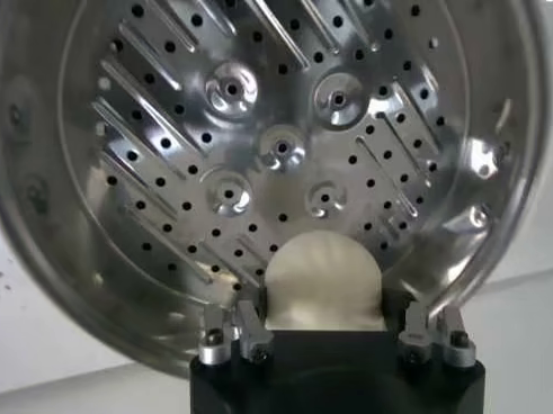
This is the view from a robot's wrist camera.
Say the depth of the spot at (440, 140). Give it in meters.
It's about 0.269 meters away.
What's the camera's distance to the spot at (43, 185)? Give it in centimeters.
Somewhere near 22.6 centimeters.
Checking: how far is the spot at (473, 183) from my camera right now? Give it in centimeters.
Estimated at 25.7 centimeters.
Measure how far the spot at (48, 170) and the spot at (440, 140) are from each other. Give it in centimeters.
The distance is about 26.5 centimeters.
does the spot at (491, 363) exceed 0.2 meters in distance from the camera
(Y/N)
Y
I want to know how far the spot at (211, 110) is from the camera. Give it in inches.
About 9.8 inches.
